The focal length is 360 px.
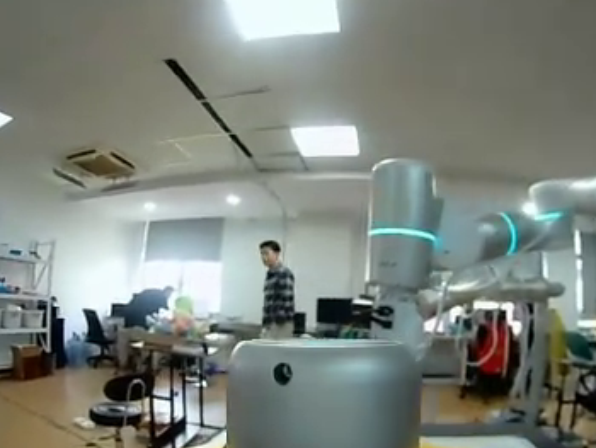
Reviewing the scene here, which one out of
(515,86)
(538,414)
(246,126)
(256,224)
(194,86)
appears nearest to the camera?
(538,414)

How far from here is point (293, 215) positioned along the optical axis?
5308mm

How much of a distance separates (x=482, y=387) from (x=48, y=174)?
638.9cm

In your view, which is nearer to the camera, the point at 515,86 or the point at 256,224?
the point at 515,86

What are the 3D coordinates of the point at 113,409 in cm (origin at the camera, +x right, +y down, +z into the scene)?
(-98.3, 89.7, 150.3)

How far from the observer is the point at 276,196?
4848 millimetres

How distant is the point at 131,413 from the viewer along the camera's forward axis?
1.480 metres

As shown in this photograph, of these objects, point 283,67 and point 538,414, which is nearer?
point 538,414

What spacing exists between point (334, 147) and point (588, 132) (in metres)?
2.489

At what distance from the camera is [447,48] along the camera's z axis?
2.014 m

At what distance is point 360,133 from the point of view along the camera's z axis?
3.321 metres

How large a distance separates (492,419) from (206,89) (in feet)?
10.479

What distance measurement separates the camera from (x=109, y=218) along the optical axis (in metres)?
5.477

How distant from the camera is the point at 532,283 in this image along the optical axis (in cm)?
170.3

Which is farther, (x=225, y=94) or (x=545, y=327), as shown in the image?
(x=225, y=94)

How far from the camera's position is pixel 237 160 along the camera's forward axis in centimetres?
406.4

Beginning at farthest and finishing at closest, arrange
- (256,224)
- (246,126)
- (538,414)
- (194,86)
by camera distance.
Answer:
(256,224)
(246,126)
(194,86)
(538,414)

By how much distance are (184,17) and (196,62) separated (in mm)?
462

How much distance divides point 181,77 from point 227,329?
3.620 meters

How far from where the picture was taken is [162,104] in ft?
9.306

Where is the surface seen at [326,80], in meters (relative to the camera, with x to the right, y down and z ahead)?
(0.188, -1.081, 2.554)

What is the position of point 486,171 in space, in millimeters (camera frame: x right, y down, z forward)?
(2080, -672, 3655)

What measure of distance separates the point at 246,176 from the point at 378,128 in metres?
1.766
